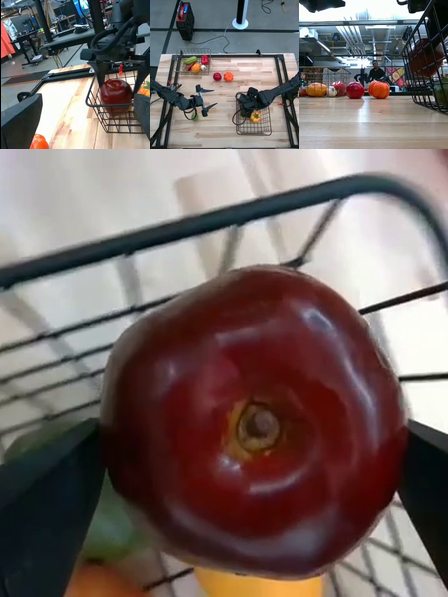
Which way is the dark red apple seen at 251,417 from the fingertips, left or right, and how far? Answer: Left: 0.3 cm
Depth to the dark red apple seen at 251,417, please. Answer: 8.4 cm
